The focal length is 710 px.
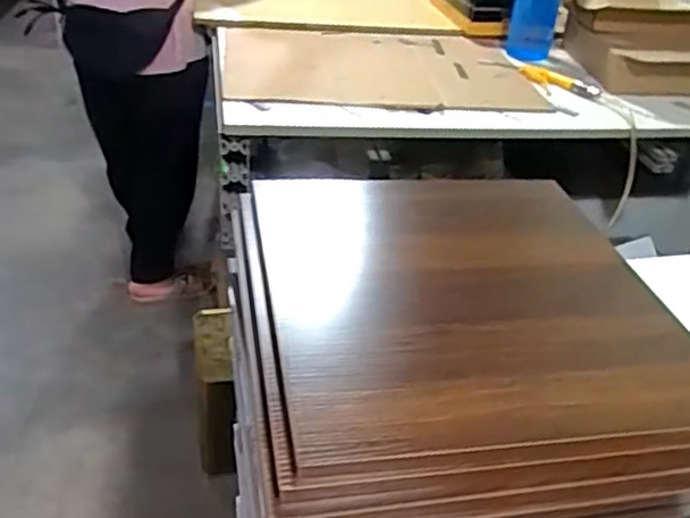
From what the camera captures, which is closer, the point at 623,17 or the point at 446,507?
the point at 446,507

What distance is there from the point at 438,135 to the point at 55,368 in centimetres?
129.7

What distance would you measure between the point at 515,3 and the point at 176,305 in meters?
1.40

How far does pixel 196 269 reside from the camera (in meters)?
2.36

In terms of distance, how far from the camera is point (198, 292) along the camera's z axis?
2.31 meters

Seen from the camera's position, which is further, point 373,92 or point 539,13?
point 539,13

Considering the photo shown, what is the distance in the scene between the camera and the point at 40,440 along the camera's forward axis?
1794 millimetres

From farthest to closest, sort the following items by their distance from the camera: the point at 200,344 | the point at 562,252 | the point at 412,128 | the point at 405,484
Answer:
the point at 200,344 > the point at 412,128 > the point at 562,252 > the point at 405,484

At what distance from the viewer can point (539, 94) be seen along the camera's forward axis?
4.772ft

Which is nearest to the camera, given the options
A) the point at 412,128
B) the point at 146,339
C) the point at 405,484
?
the point at 405,484

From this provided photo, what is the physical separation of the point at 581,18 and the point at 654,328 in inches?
50.72

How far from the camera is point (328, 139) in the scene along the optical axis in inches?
50.49

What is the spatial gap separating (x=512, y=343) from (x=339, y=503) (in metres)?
0.19

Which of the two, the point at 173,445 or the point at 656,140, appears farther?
the point at 173,445

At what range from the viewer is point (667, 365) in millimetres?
543

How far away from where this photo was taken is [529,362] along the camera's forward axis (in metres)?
0.53

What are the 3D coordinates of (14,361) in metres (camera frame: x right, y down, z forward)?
(-0.936, 0.291, 2.035)

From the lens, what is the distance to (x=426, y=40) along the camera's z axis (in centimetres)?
172.4

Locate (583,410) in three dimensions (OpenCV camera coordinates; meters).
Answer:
(0.169, 0.107, 0.493)

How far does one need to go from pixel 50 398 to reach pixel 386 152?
1.19 metres

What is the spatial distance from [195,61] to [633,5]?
1059 millimetres

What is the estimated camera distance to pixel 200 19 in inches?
67.59

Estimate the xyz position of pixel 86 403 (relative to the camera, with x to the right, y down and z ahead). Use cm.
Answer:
(-67.5, 37.9, 187.3)
